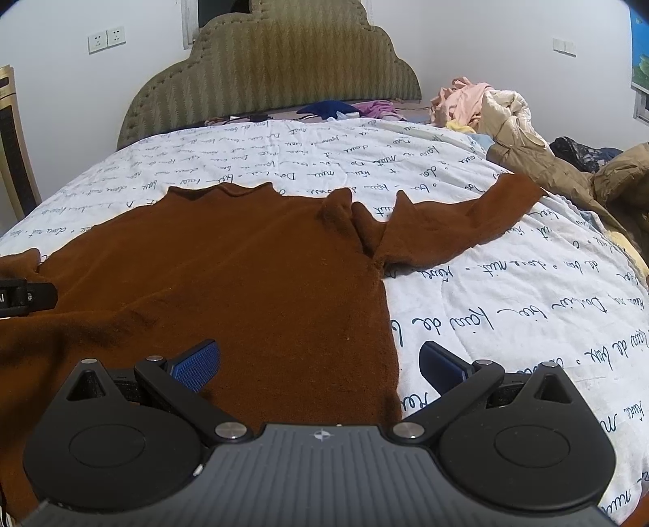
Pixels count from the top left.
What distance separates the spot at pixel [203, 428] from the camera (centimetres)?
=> The camera is 5.6cm from the spot at pixel [203, 428].
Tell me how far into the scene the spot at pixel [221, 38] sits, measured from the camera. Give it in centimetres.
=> About 102.3cm from the camera.
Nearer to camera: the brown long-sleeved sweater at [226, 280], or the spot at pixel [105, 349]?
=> The nearer one is the spot at pixel [105, 349].
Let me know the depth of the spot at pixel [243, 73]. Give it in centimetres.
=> Maybe 119.3cm.
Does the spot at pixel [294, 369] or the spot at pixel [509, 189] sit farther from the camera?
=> The spot at pixel [509, 189] is more distant.
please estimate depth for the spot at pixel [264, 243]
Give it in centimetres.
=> Its depth is about 29.3cm.
